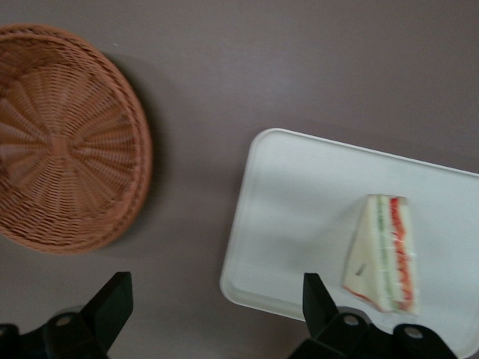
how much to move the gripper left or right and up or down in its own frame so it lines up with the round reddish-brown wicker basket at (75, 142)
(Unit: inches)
8.6 to the left and 2.7 up
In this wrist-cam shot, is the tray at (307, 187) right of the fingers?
Yes.
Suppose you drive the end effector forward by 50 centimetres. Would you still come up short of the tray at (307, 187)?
No.
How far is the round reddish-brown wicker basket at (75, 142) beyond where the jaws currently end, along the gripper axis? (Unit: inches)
10.1
